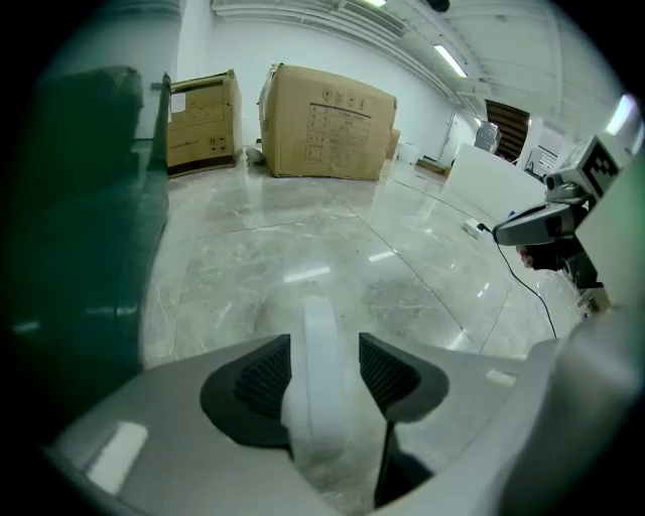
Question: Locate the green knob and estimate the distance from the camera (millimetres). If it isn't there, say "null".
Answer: null

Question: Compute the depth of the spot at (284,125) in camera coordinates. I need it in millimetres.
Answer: Approx. 440 mm.

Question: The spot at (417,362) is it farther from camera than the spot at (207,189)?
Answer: No.

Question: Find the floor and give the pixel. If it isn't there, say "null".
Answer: (301,242)

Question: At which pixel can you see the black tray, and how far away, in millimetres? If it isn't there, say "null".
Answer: null

